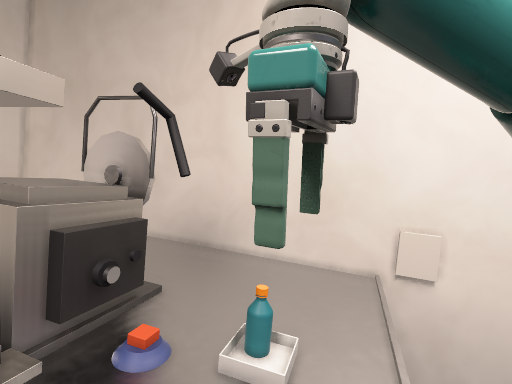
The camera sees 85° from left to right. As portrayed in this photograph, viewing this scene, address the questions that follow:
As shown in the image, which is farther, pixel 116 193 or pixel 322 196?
pixel 322 196

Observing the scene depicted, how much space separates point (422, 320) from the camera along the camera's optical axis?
4.542 feet

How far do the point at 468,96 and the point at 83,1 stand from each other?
8.445 feet

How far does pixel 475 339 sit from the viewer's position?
1.314m

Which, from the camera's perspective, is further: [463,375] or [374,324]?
[463,375]

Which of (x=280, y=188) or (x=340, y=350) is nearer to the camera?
(x=280, y=188)

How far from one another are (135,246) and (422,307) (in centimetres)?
136.3

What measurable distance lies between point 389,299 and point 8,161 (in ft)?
9.441

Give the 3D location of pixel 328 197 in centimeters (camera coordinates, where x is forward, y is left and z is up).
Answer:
(152.0, -39.4, -3.0)

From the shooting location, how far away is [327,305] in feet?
3.526

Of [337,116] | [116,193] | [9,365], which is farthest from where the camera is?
[116,193]

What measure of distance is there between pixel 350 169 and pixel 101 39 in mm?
1963

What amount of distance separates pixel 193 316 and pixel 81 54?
7.058 ft

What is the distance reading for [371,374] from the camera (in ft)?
2.301

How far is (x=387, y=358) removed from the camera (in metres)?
0.773

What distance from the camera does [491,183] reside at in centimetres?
128.0

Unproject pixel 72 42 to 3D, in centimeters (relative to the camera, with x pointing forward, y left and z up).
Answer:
(211.1, 138.4, 112.8)

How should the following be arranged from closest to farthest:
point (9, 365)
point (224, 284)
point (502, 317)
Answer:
point (9, 365) → point (224, 284) → point (502, 317)

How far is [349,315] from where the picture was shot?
1008mm

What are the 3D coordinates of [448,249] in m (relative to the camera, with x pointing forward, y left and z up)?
(1.341, -0.923, -0.276)

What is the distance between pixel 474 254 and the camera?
4.290 feet

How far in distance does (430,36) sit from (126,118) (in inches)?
81.06

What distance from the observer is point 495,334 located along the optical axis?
4.226 ft
